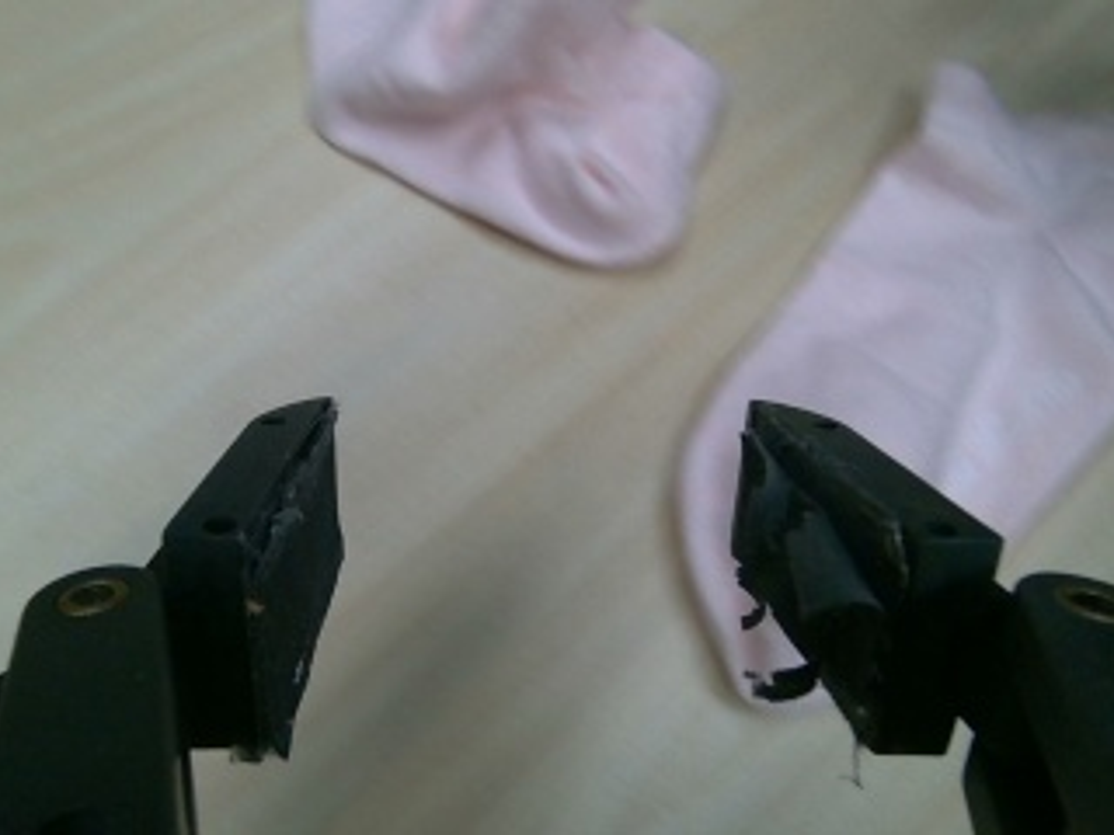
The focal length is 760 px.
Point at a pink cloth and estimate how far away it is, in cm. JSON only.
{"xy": [530, 106], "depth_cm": 18.4}
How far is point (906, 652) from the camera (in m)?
0.068
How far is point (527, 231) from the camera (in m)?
0.178
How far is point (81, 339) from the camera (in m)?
0.161
